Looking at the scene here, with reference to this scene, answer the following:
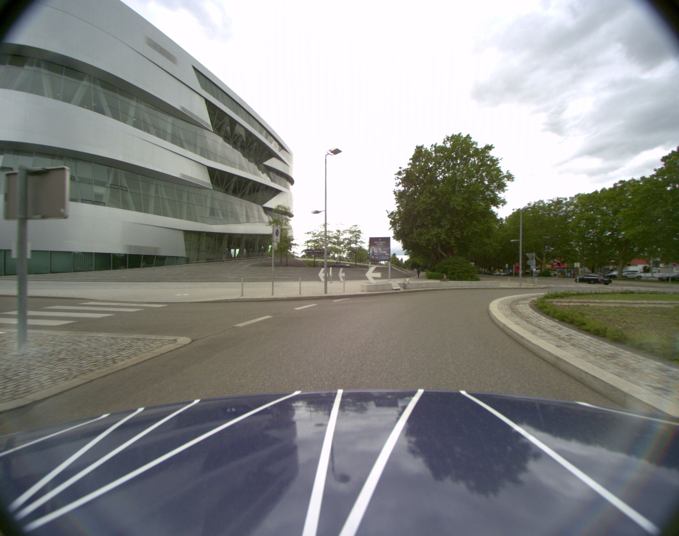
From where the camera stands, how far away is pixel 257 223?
234 ft

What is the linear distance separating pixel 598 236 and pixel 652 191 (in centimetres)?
1916

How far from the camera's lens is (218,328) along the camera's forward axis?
687 centimetres

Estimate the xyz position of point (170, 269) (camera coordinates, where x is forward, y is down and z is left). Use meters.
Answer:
(39.80, -0.13, 28.49)

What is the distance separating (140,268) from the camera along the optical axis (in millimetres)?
42983

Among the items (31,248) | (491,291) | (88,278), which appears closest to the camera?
(491,291)

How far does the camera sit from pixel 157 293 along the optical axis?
14526 millimetres

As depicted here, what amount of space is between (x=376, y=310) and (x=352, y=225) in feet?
166

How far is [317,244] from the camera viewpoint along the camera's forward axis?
2006 inches

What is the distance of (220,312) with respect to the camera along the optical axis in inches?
371

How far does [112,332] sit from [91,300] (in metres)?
7.77

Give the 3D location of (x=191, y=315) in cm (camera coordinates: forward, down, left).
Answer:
(862, 161, 542)

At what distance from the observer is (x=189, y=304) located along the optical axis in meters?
10.9

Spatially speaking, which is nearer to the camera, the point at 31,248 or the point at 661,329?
the point at 661,329

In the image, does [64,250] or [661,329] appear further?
[64,250]

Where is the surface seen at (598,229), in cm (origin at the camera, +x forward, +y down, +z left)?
(4701, -805, -5081)

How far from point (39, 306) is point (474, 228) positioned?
40133 millimetres

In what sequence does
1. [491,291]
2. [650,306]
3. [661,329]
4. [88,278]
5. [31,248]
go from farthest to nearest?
[31,248] > [88,278] > [491,291] > [650,306] > [661,329]

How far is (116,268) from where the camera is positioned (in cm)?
4074

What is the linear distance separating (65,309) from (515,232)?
84.7m

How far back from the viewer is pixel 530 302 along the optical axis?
12.2 metres

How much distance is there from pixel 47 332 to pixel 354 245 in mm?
55779

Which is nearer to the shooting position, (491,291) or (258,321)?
(258,321)
